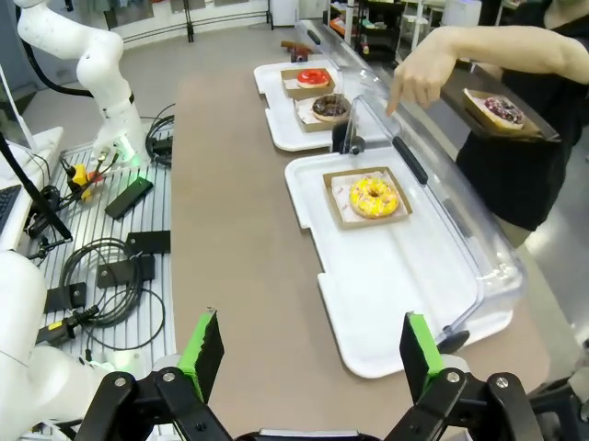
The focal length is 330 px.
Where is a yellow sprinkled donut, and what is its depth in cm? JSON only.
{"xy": [373, 197], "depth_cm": 61.4}
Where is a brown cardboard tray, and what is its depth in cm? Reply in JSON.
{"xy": [403, 210], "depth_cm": 62.1}
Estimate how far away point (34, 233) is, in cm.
77.0
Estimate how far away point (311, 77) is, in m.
0.91
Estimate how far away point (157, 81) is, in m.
2.78
